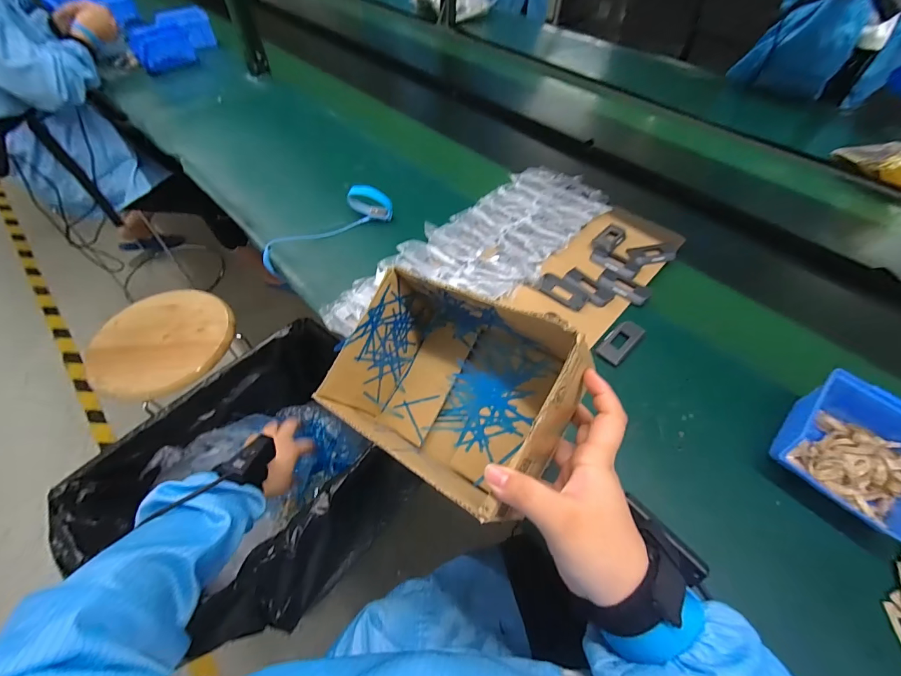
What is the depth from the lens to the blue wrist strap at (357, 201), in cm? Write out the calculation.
Edges: (262, 264), (389, 197)
Real size across the view: about 23.4 cm
Size in pixels = sqrt((389 - 262)^2 + (264 - 197)^2) = 144 px
Focal length: about 380 px
Depth = focal length * real size / size in pixels = 380 * 23.4 / 144 = 61.8 cm
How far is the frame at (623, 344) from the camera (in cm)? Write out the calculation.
Edges: (635, 323), (604, 360)
Real size across the view: about 6.5 cm
Size in pixels = sqrt((635 - 604)^2 + (360 - 323)^2) = 48 px
Depth = focal length * real size / size in pixels = 380 * 6.5 / 48 = 51.5 cm
